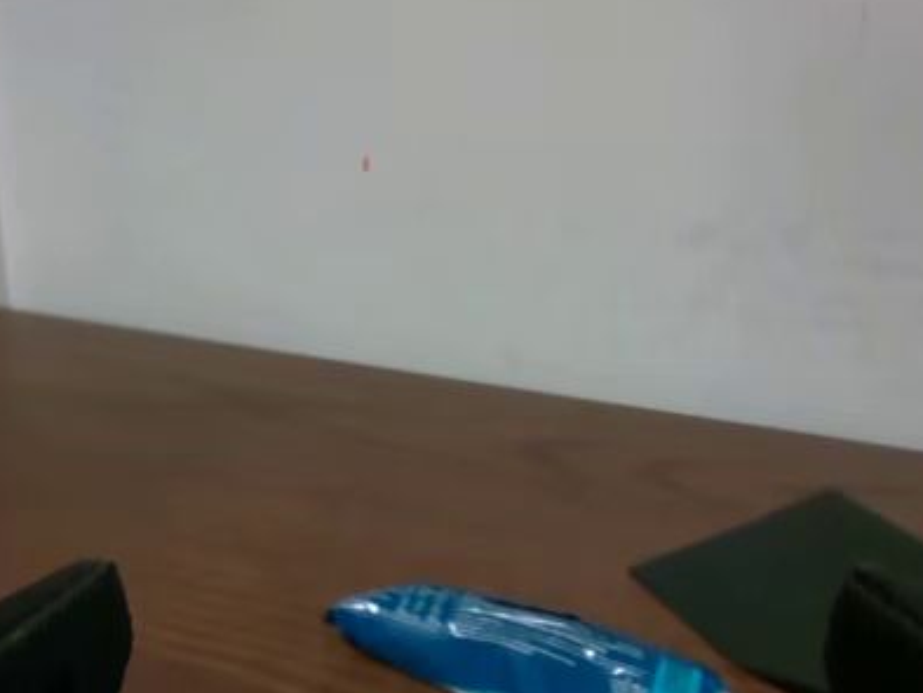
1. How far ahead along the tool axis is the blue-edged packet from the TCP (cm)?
15.0
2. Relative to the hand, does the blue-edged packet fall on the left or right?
right
